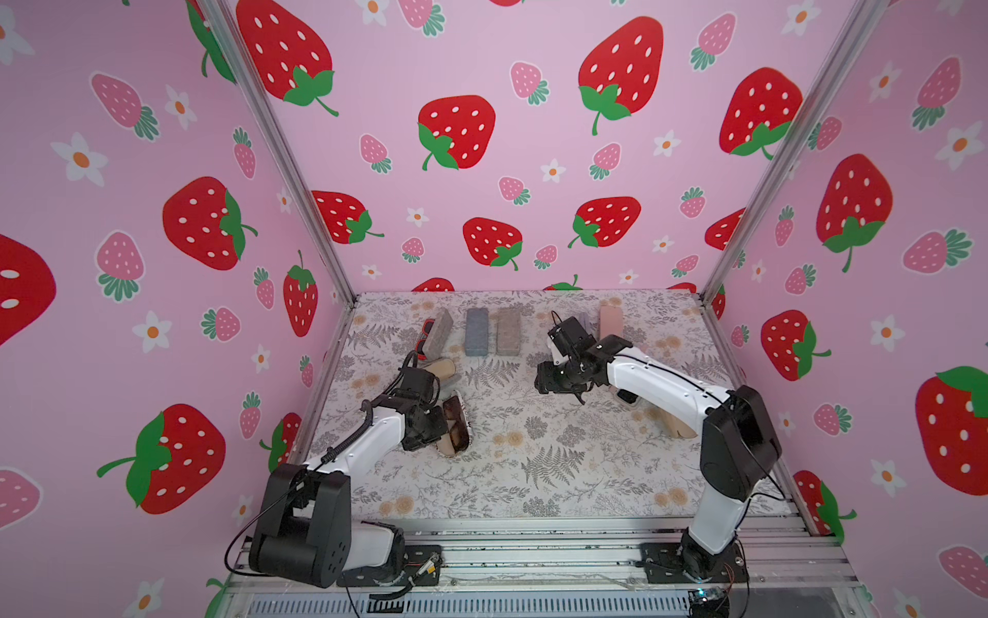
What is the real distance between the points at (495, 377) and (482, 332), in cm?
14.4
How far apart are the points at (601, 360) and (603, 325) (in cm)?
54.3
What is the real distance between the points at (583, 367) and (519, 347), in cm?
43.3
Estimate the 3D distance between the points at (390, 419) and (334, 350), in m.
0.667
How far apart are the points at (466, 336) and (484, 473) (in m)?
0.394
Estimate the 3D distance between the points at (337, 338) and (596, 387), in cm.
81.1
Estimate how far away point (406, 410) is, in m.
0.631
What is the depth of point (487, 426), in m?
0.950
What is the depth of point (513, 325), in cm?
113.0
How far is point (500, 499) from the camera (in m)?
0.841
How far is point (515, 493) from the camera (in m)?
0.849
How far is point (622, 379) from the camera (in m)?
0.620
